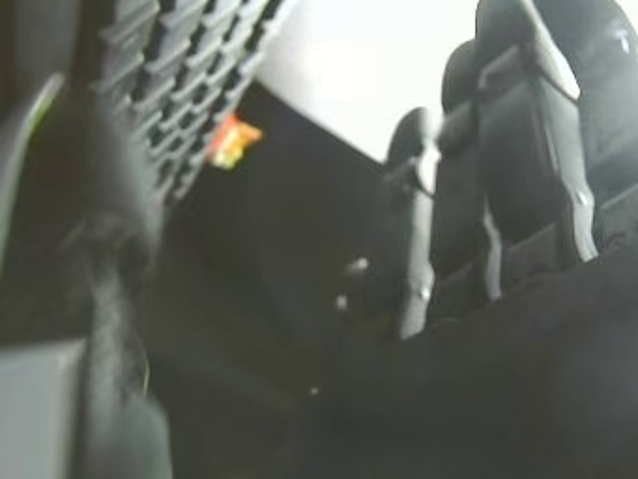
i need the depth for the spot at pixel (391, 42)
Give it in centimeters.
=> 49.6 cm
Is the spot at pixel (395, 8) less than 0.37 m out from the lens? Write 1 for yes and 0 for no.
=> 0
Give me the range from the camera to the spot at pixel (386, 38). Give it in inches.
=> 19.5 in
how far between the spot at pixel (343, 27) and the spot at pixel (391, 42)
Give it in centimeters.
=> 4.1 cm
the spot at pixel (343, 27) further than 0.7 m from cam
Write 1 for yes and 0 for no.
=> 0
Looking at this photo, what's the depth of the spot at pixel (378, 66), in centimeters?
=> 51.9 cm
